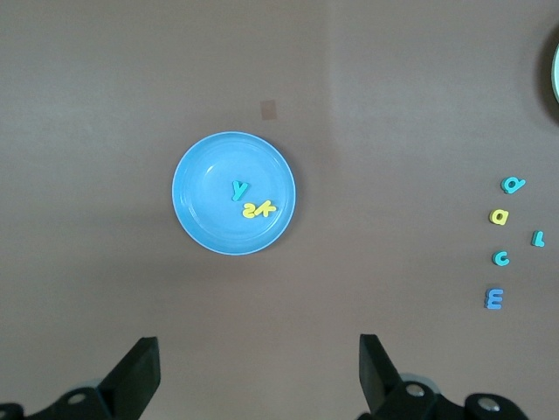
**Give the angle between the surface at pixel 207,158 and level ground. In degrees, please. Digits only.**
23

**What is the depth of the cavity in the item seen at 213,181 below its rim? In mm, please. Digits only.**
20

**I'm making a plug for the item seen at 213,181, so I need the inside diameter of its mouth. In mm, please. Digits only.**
185

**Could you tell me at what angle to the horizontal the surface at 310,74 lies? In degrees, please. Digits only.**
0

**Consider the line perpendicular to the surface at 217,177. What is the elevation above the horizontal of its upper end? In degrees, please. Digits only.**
89

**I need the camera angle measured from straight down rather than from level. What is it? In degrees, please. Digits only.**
9

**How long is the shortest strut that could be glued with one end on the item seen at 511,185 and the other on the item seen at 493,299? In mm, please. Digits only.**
165

